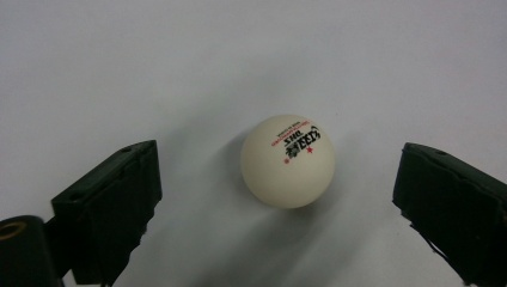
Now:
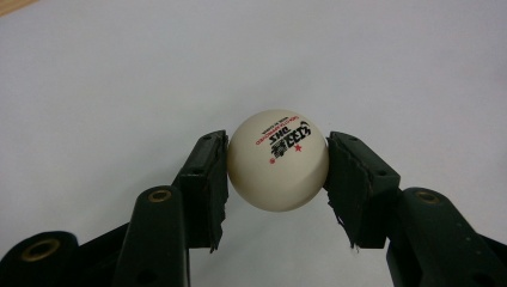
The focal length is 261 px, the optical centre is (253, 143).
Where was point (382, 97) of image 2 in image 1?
[400, 74]
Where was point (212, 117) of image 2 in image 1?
[173, 117]
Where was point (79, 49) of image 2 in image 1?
out of view
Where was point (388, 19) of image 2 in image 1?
out of view
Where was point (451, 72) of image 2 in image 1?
[481, 37]
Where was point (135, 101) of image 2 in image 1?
[61, 101]
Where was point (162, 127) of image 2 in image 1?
[101, 136]
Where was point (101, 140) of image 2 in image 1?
[6, 162]
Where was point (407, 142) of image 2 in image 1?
[441, 131]
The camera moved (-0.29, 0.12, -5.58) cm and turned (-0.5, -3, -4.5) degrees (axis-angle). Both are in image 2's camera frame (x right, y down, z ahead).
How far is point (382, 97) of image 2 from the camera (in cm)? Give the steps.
Same point in image 1: (400, 74)
Lens distortion: small
With the camera's turn undone = (400, 74) rotated by (0.5, 3, 4.5) degrees = (424, 82)
Parallax in x = 424 - 382 = 42 px
Pixels from centre = 424 - 253 = 171 px
Depth = (focal length * move right - pixels from centre * move ahead) / parallax = (261 * (-0.29) - 171 * (-5.58)) / 42 = (-75.69 - (-954.18)) / 42 = 878.49 / 42 = 20.9 cm
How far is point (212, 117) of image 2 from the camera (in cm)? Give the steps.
Same point in image 1: (173, 117)
Lens distortion: small
With the camera's turn undone = (173, 117) rotated by (0.5, 3, 4.5) degrees = (190, 110)
Parallax in x = 190 - 212 = -22 px
Pixels from centre = 190 - 253 = -63 px
Depth = (focal length * move right - pixels from centre * move ahead) / parallax = (261 * (-0.29) - (-63) * (-5.58)) / (-22) = (-75.69 - 351.54) / (-22) = -427.23 / (-22) = 19.4 cm
